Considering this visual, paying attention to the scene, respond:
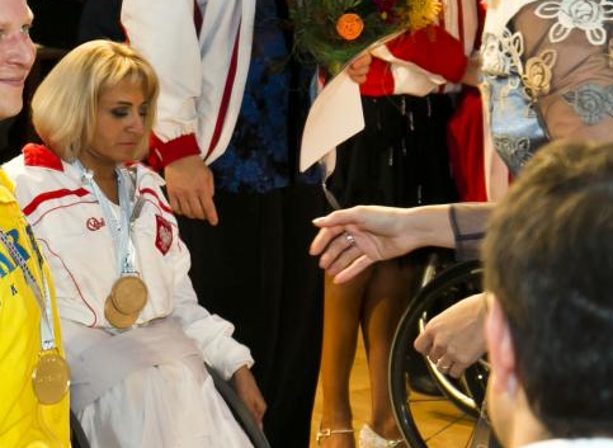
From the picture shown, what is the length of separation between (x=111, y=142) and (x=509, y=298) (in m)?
2.51

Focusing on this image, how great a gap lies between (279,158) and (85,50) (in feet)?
1.65

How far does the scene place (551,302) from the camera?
3.93ft

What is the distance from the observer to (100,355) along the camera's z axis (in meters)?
3.54

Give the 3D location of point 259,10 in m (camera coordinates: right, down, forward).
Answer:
(-0.10, -0.44, 3.99)

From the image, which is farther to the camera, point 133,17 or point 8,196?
point 133,17

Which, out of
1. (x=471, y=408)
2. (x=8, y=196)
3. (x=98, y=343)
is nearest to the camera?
(x=8, y=196)

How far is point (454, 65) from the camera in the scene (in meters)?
4.94

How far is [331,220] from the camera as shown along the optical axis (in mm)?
2350

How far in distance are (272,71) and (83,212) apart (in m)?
0.59

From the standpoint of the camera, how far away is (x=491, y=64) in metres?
2.23

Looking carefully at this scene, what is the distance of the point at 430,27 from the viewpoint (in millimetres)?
4869

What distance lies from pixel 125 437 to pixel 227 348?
0.29 m

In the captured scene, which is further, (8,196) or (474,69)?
(474,69)

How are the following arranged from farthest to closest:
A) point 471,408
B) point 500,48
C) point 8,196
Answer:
point 471,408 → point 8,196 → point 500,48

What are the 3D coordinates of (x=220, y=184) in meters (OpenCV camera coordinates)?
(-0.18, -0.08, 4.00)

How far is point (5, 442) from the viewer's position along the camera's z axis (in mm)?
2578

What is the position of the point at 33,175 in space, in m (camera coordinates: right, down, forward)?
(-0.51, -0.09, 3.59)

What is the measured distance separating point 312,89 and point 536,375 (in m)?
2.85

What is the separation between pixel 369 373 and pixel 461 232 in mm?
2796

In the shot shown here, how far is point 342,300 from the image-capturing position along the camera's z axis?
16.0ft

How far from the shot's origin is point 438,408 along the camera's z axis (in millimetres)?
5454

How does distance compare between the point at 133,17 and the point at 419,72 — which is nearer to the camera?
the point at 133,17
